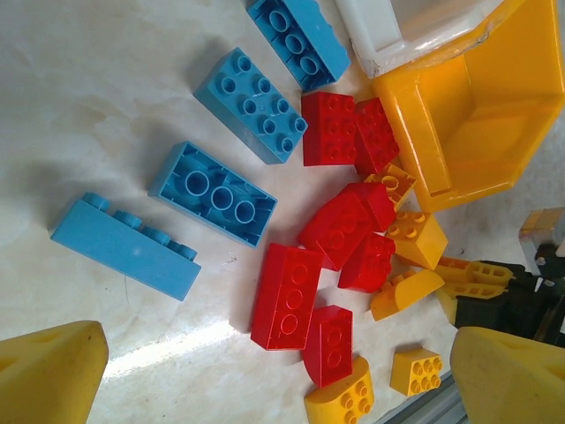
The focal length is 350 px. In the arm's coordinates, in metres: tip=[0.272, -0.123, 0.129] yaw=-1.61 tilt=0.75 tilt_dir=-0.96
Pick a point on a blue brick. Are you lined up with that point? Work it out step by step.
Blue brick: at (146, 255)
Where the gripper would land if it went straight down: (169, 282)
Offset right in the image ≈ -0.011 m
Offset up in the image ≈ 0.014 m
Image right, in the arm's axes = (cos(yaw), sin(yaw)) = (cos(-1.61), sin(-1.61)) = (-0.039, -0.999)
Image up, in the arm's axes = (-sin(yaw), cos(yaw)) = (0.999, -0.039)
Move = offset right × image right + offset up × image up = -0.011 × (-0.039, -0.999) + 0.014 × (0.999, -0.039) = (0.014, 0.010) m
Target = tip + move = (0.272, -0.123) + (0.014, 0.010) = (0.286, -0.113) m
Length of the move = √(0.014² + 0.010²) = 0.017 m
Lined up (within 0.02 m)? 0.017 < 0.02, so yes
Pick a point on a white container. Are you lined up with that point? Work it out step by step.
White container: at (393, 33)
Where the gripper would land if it went straight down: (169, 282)
Offset right in the image ≈ 0.142 m
Offset up in the image ≈ 0.151 m
Image right, in the arm's axes = (cos(yaw), sin(yaw)) = (cos(-1.61), sin(-1.61)) = (-0.039, -0.999)
Image up, in the arm's axes = (-sin(yaw), cos(yaw)) = (0.999, -0.039)
Move = offset right × image right + offset up × image up = 0.142 × (-0.039, -0.999) + 0.151 × (0.999, -0.039) = (0.145, -0.148) m
Target = tip + move = (0.272, -0.123) + (0.145, -0.148) = (0.417, -0.271) m
Length of the move = √(0.145² + (-0.148)²) = 0.207 m
Lined up (within 0.02 m)? 0.207 ≥ 0.02, so no
